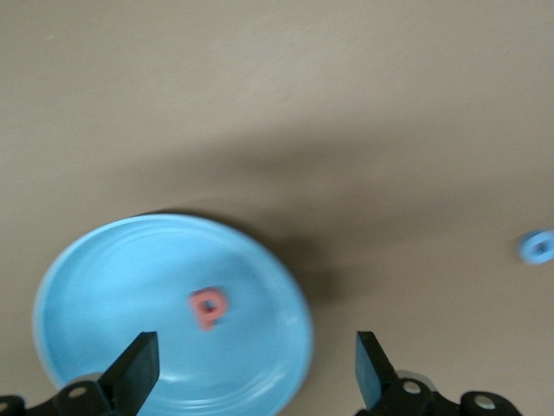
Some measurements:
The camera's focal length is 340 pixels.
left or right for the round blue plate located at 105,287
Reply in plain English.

Aligning the TCP with the round blue plate located at 105,287 requires a shift to the left.

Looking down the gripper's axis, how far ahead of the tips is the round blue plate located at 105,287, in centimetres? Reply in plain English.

Projected onto the approach axis, the distance from the fingertips to the round blue plate located at 105,287 comes to 8.9 centimetres.

